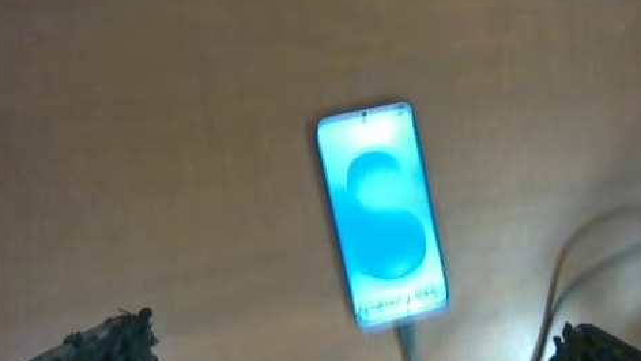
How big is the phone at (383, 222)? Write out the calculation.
True span: about 16.0 cm
Endpoints: (361, 111), (403, 320)
Span in pixels = sqrt((403 - 361)^2 + (320 - 111)^2) = 213 px
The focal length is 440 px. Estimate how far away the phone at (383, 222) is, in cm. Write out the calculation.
Distance from the camera = focal length * true span / span in pixels = 440 * 16.0 / 213 = 33.1 cm
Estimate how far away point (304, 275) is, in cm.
32.6
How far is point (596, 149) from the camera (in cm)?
36.3
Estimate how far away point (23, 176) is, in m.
0.29
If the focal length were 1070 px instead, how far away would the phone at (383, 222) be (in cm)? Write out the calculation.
Distance from the camera = focal length * true span / span in pixels = 1070 * 16.0 / 213 = 80.4 cm
